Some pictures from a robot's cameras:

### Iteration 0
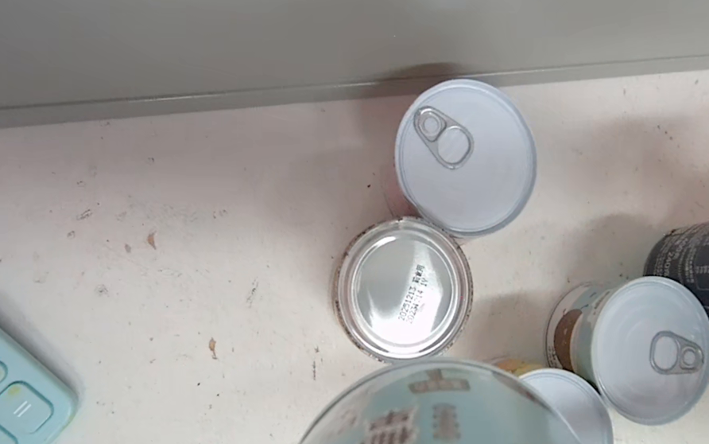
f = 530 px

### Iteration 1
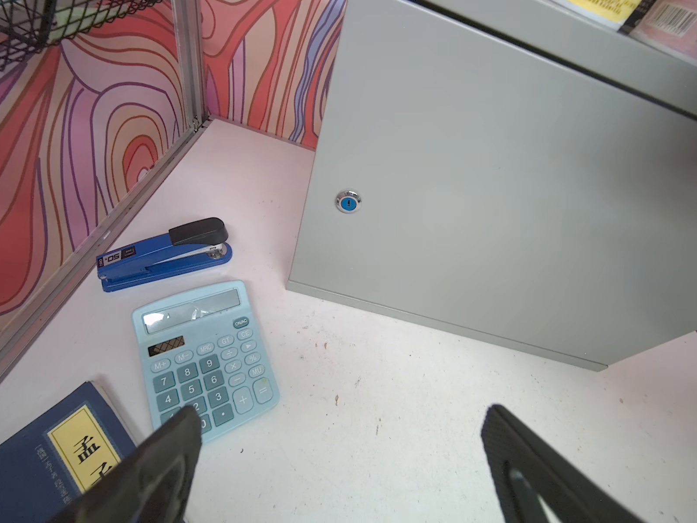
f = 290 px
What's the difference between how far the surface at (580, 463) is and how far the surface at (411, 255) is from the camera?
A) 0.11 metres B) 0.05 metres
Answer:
B
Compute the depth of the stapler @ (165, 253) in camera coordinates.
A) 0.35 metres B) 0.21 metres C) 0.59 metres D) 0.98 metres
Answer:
A
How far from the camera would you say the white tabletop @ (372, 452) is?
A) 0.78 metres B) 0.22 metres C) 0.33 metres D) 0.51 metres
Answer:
C
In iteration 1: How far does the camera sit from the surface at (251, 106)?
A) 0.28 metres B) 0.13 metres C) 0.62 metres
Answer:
C
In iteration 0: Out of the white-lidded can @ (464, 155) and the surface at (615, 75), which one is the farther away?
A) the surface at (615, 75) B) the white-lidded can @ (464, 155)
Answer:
A
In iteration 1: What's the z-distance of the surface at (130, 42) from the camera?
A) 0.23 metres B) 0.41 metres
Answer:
B
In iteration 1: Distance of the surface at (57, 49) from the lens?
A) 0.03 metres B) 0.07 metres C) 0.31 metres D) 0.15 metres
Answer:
C
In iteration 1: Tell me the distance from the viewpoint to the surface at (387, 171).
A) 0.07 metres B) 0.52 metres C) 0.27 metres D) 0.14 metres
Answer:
C
